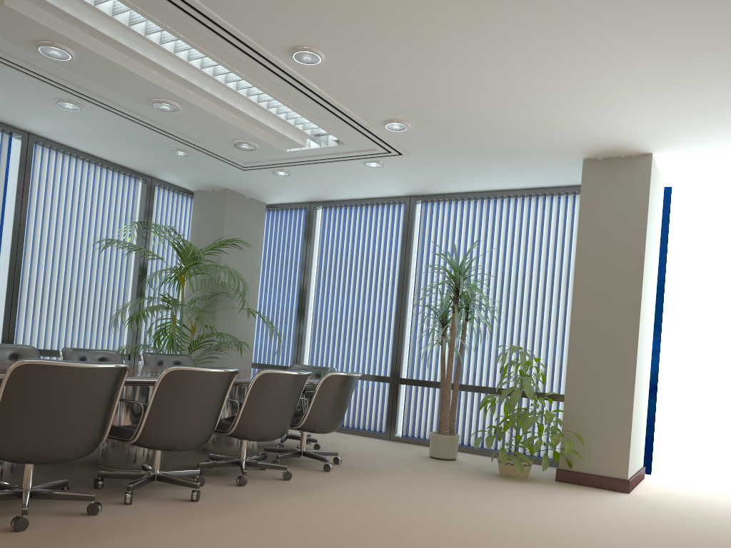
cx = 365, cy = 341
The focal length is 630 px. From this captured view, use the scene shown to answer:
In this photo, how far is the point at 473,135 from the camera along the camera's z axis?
5.57m

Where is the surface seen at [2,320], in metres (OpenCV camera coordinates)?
(-3.74, -0.21, 6.49)

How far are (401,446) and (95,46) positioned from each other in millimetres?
4996

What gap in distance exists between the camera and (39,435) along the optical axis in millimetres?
3151

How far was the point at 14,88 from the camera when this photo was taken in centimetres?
540

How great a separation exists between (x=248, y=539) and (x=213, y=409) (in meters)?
1.05

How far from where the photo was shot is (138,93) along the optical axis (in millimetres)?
4809

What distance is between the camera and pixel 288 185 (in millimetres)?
7802

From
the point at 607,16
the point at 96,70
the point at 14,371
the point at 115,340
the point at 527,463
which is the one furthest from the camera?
the point at 115,340

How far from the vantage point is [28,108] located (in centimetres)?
586

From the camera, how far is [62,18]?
3914 millimetres

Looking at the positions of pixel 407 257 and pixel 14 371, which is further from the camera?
pixel 407 257

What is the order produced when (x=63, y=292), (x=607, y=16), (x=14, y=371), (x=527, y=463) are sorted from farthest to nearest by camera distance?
(x=63, y=292) → (x=527, y=463) → (x=607, y=16) → (x=14, y=371)

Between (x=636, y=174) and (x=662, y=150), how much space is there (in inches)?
10.9

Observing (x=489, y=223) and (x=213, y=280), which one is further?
(x=213, y=280)

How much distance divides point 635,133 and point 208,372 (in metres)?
3.98

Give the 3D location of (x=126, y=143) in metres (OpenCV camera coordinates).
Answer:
(-2.53, -2.10, 6.67)

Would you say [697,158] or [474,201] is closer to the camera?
[697,158]

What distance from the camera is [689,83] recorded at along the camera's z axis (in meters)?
4.28

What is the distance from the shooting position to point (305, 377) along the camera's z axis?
4.82 metres

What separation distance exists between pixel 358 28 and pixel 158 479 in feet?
10.3

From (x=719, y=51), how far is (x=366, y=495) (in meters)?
3.67

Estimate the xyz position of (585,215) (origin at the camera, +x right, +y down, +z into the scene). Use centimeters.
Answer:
(206, -118, 590)
